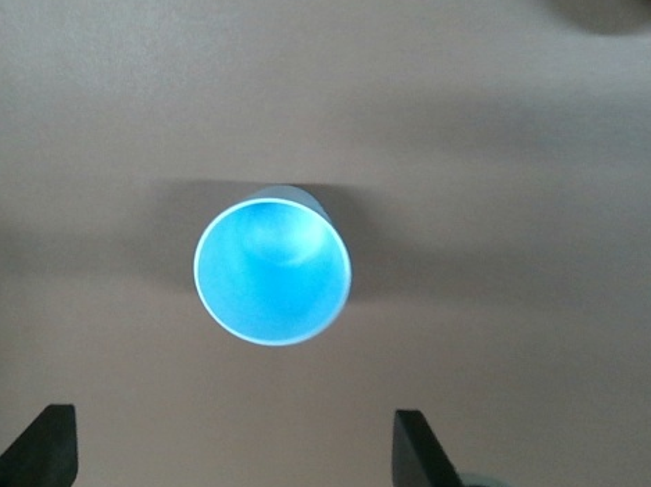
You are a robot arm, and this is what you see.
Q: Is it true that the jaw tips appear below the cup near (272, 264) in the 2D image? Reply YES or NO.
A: YES
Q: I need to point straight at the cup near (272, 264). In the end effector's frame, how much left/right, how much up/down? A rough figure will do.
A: right 1 centimeter, then up 3 centimeters
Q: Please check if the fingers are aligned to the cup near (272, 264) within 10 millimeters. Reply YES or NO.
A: NO
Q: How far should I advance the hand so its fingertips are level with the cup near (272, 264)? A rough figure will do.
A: 19 centimeters
